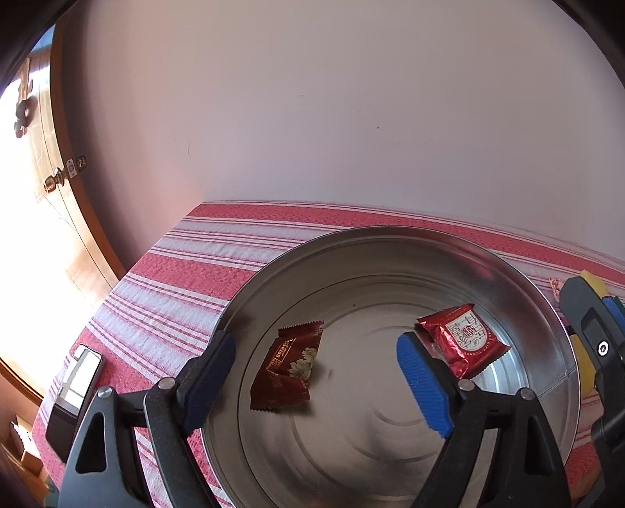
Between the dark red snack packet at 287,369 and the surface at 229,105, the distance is 41.4 cm.
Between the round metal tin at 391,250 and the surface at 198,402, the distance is 21.7 cm.
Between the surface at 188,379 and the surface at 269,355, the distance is 9.7 cm.
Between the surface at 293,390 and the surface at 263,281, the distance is 9.0 cm.
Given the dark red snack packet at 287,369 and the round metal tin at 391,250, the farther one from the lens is the round metal tin.
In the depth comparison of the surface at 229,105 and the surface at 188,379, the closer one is the surface at 188,379.
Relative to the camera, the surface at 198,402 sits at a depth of 6.9 cm.
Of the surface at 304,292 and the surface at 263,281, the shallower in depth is the surface at 263,281.
